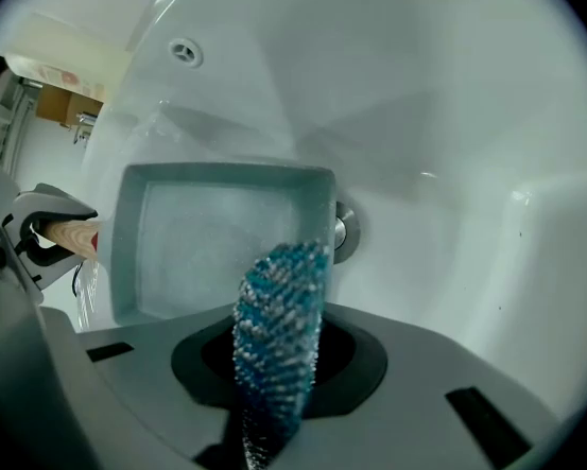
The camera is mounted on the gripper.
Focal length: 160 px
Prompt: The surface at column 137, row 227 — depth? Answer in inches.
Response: About 5.1 inches.

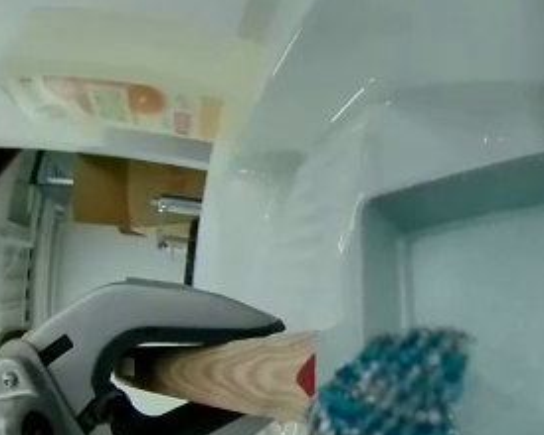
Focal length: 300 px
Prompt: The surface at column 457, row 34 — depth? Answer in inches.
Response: About 4.6 inches.

